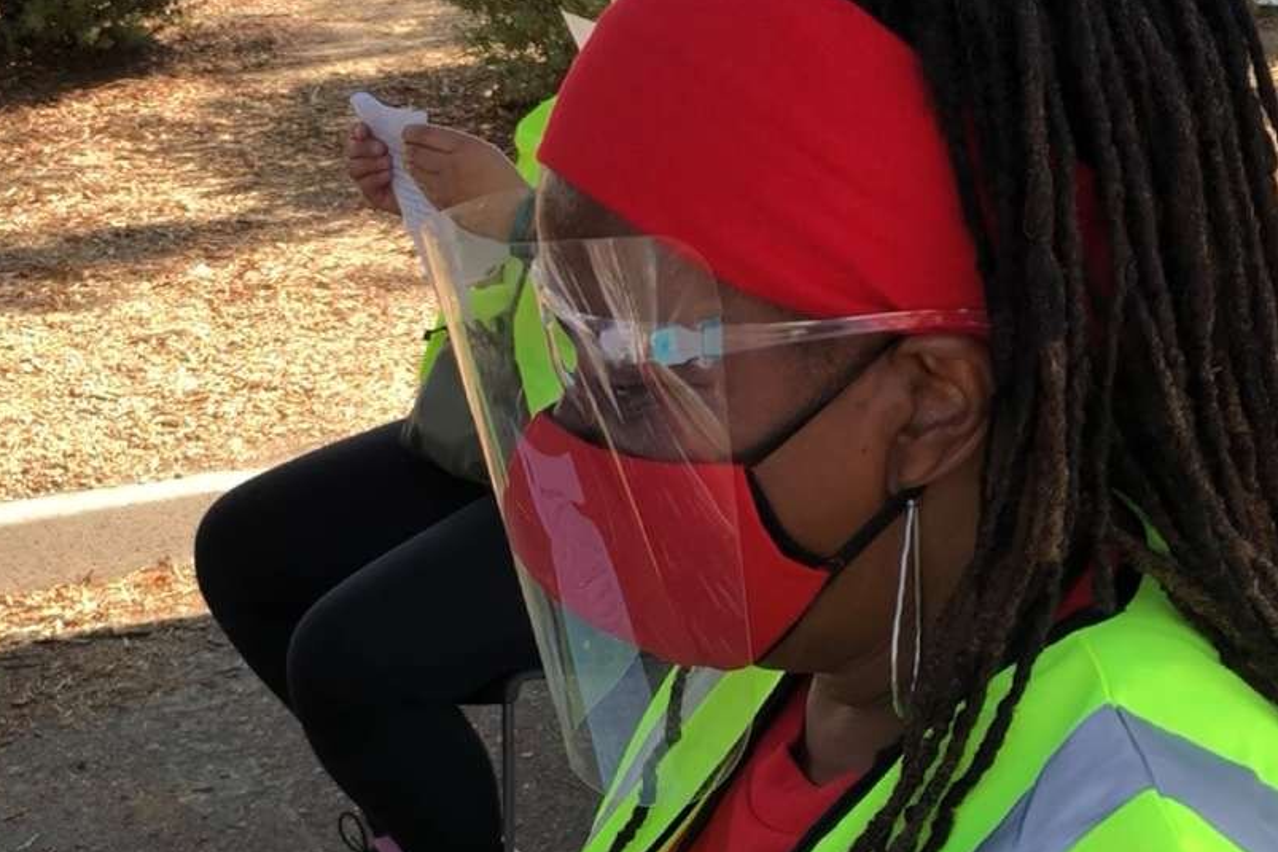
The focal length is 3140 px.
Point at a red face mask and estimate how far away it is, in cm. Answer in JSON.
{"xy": [662, 548], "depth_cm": 120.5}
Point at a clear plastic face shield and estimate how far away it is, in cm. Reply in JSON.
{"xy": [642, 464], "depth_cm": 119.6}
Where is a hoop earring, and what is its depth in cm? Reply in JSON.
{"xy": [900, 625], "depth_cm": 117.2}
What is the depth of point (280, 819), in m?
2.605
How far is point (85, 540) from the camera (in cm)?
303.9
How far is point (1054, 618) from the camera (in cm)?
112.1
